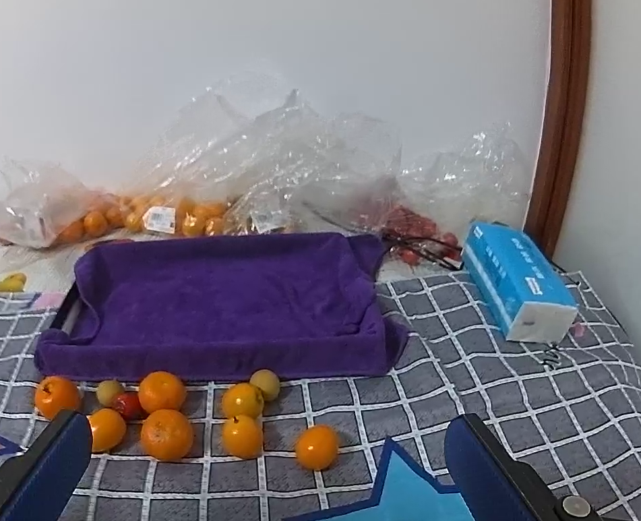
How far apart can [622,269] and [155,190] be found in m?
0.73

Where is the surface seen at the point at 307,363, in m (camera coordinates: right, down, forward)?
(-0.011, 0.092, 0.363)

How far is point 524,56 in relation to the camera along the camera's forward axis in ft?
1.93

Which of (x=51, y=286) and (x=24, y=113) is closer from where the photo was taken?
(x=51, y=286)

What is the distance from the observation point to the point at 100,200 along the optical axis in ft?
1.99

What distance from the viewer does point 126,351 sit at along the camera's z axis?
333 millimetres

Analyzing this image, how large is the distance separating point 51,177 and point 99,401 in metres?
0.34

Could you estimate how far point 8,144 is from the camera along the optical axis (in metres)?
0.58

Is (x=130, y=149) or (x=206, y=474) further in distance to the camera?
(x=130, y=149)

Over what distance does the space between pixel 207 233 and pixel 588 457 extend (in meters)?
0.54

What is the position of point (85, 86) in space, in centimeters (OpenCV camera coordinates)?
(-37.2, -29.7, 56.2)

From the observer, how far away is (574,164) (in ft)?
2.02

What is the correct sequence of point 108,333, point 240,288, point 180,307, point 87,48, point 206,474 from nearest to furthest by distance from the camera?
point 206,474 → point 108,333 → point 180,307 → point 240,288 → point 87,48

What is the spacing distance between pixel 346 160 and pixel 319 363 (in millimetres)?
235

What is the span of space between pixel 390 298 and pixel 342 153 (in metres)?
0.17

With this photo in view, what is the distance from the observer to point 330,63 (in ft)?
1.93

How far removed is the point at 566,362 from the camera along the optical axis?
1.240 ft

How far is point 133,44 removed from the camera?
0.54 m

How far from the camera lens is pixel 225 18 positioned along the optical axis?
1.771 ft

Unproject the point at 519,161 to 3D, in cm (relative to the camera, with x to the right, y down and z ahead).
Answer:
(36.4, -18.4, 68.2)

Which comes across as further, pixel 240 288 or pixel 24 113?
pixel 24 113

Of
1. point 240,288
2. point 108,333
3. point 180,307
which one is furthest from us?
point 240,288

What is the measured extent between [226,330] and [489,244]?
31.7 cm
